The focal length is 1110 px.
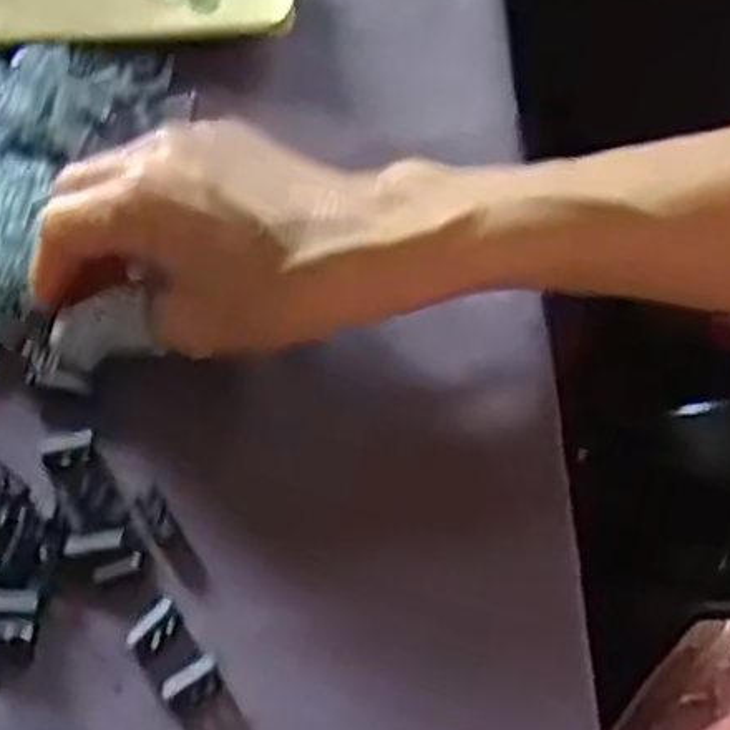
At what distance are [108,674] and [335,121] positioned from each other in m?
0.222

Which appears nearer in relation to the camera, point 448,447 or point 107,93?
point 448,447

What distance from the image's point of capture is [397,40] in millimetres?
444

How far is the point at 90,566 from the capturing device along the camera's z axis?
340 mm

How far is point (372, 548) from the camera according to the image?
359mm

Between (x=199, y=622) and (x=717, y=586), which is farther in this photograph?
(x=717, y=586)

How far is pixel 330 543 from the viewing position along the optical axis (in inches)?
14.11

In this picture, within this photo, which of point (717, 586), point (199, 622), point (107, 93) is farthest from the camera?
point (717, 586)

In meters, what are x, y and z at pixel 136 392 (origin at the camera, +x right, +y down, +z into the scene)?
(-0.078, 0.009, 0.372)

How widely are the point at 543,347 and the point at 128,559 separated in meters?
0.161

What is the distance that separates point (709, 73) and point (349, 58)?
17.02 inches

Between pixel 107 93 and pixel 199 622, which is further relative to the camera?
pixel 107 93

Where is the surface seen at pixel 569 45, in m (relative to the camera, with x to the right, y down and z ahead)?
(0.135, -0.214, 0.768)

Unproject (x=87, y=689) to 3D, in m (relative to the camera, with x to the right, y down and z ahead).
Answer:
(-0.084, 0.099, 0.331)

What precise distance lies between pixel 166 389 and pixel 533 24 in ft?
1.573

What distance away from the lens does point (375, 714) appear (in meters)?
0.339

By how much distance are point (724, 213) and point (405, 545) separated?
138 millimetres

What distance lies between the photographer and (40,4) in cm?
43.3

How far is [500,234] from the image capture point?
338 millimetres

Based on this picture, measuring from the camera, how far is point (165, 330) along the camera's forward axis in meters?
0.348

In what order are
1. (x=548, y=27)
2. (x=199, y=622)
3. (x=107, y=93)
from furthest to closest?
1. (x=548, y=27)
2. (x=107, y=93)
3. (x=199, y=622)

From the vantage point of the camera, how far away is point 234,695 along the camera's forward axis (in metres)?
0.334

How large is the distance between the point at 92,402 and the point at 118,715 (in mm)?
103
